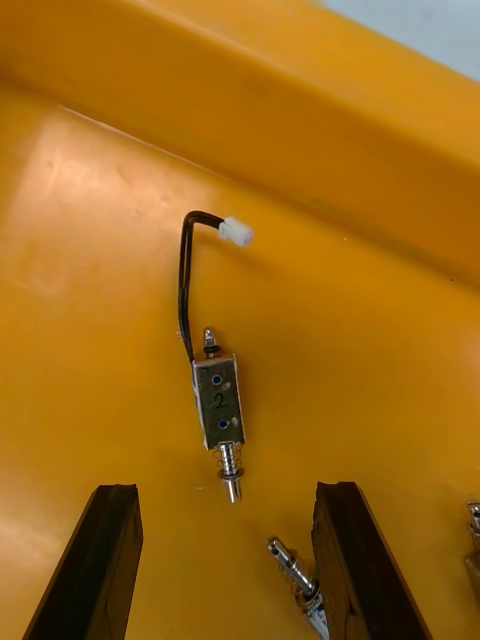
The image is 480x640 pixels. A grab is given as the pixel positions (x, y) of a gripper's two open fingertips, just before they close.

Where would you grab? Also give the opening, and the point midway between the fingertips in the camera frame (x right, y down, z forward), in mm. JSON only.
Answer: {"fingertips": [[171, 437], [273, 421]], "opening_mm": 37, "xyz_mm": [-3, 43, 143]}

